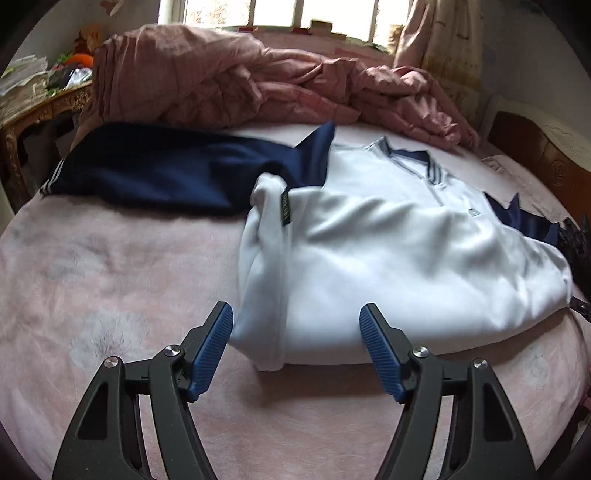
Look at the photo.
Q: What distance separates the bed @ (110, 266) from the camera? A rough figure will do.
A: Roughly 16 centimetres from the viewpoint.
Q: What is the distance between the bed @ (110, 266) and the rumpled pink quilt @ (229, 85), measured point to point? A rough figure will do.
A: Roughly 43 centimetres.
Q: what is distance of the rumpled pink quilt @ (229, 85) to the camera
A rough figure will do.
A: Roughly 38 centimetres from the viewpoint.
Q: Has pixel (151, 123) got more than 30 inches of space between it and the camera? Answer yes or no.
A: no
